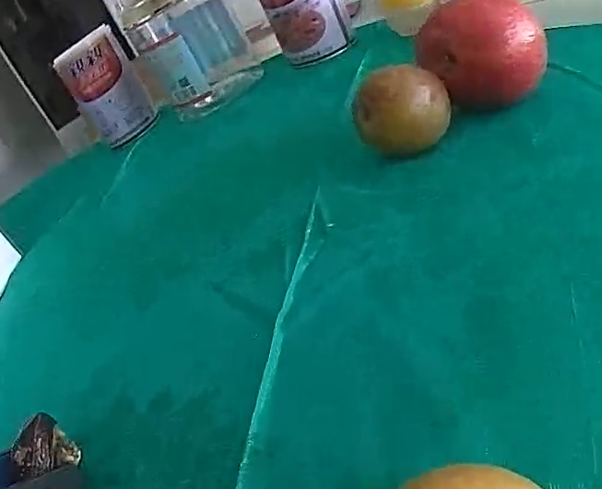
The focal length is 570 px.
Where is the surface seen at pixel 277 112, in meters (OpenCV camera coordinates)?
(-0.021, -0.098, 0.414)

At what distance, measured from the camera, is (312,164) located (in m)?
0.32

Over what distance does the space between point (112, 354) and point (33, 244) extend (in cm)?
26.5

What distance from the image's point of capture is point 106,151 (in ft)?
1.88

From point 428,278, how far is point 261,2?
1.125 ft

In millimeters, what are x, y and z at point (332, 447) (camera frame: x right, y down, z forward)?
(9, 64, 172)

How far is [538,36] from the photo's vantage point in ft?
0.84

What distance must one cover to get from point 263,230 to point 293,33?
0.24 m

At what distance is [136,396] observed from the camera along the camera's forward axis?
0.798ft

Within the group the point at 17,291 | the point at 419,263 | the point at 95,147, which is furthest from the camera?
the point at 95,147

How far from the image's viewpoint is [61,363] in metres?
0.30

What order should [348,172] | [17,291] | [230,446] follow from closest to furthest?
1. [230,446]
2. [348,172]
3. [17,291]

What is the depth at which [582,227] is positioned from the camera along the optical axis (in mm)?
194

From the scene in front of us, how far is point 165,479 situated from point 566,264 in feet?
0.55

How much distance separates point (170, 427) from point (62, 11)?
3.35 m

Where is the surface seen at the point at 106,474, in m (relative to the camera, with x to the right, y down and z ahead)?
(-0.087, 0.088, 0.217)

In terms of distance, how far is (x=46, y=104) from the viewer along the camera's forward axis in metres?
3.26

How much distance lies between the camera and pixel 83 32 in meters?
2.96

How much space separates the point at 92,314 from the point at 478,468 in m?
0.27

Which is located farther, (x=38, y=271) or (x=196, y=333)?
(x=38, y=271)

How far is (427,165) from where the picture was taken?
269 mm

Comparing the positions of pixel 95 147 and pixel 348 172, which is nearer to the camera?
pixel 348 172

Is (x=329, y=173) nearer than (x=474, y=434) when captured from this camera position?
No
